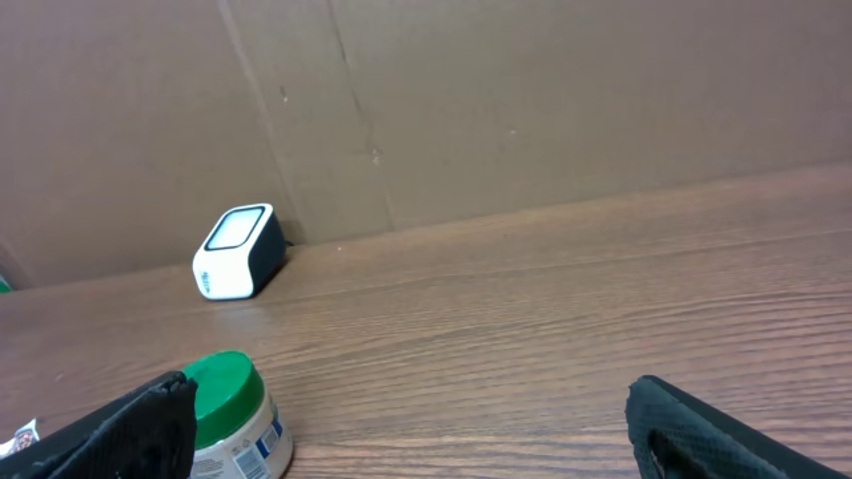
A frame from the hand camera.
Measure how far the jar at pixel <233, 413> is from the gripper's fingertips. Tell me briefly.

About 22.4 centimetres from the jar at pixel <233, 413>.

